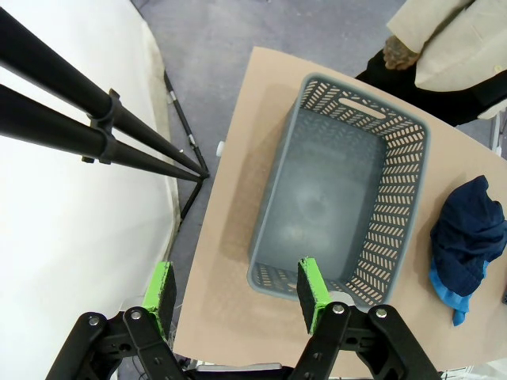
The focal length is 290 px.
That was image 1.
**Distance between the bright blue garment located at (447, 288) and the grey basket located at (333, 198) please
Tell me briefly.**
Just about 29.2cm.

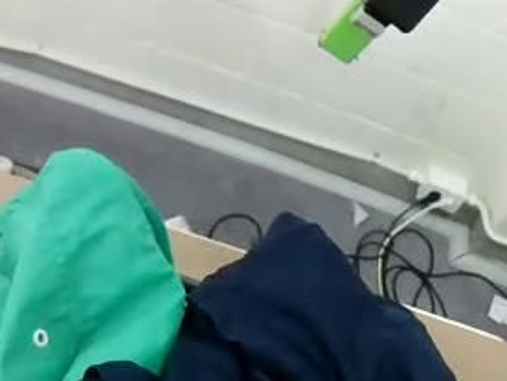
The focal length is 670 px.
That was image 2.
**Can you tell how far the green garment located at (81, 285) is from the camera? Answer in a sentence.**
The green garment located at (81, 285) sits about 36.4cm away.

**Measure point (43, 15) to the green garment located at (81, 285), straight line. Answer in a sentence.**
They're about 155.0cm apart.

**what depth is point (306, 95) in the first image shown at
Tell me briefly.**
Looks like 43.2cm.

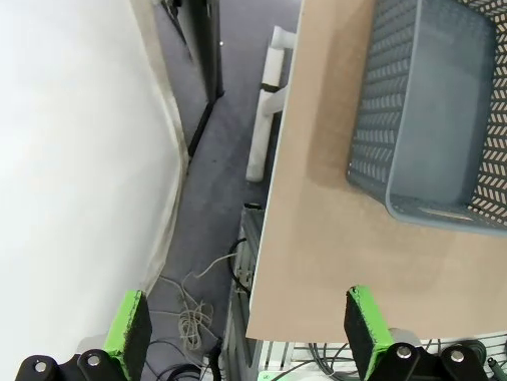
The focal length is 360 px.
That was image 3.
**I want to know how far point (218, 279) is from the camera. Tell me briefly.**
Maybe 137.7cm.

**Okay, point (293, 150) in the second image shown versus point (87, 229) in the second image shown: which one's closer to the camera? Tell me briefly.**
Point (87, 229) in the second image shown.

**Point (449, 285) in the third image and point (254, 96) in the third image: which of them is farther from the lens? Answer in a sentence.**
The more distant is point (254, 96) in the third image.

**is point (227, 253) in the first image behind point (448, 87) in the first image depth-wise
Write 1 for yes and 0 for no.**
0

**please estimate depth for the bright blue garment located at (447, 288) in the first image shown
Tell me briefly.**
Around 43.6cm.

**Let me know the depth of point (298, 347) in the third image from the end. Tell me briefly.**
Roughly 49.5cm from the viewpoint.

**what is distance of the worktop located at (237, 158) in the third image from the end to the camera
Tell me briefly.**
Looks like 48.2cm.

